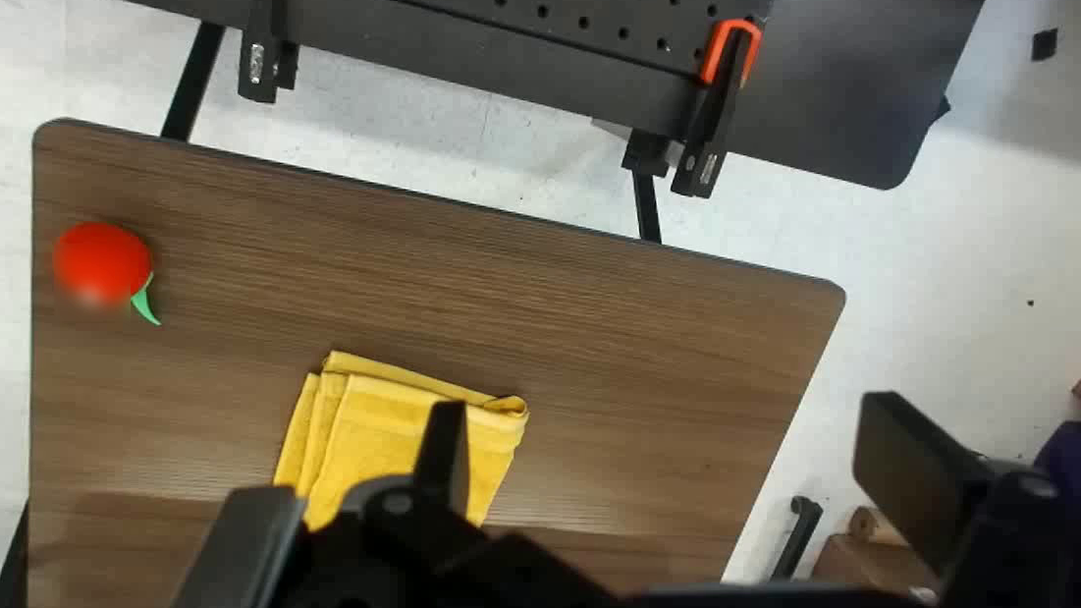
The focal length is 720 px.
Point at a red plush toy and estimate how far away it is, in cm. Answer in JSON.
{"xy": [102, 265], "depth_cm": 44.7}
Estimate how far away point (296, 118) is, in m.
1.074
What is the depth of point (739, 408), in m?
0.649
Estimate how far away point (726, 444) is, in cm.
66.4
